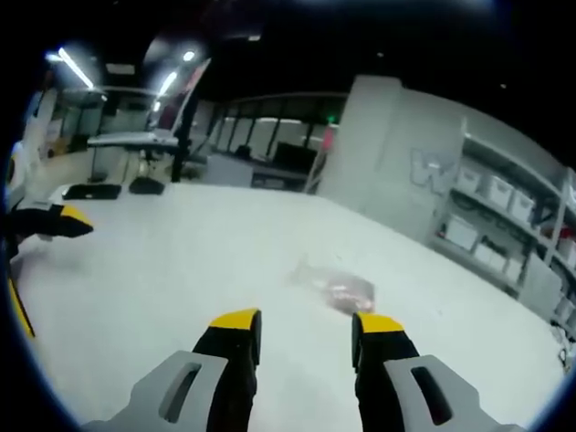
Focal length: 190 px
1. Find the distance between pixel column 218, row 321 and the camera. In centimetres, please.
8.2 cm
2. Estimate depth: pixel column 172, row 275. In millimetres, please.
188 mm
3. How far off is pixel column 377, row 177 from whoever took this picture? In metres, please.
2.402 m
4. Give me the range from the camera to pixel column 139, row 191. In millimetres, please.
360 mm
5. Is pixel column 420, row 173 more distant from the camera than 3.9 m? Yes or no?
no
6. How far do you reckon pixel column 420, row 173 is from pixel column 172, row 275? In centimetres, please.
267.9 cm
